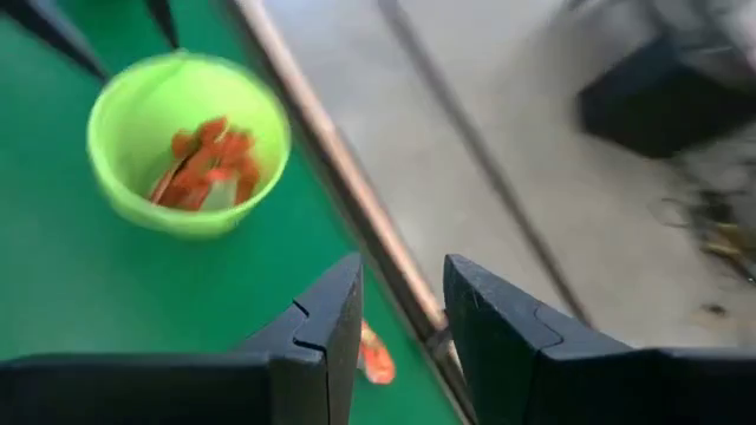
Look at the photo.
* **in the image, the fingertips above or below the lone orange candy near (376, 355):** above
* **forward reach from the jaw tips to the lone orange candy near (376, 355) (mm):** 218
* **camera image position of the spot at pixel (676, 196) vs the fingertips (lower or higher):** higher
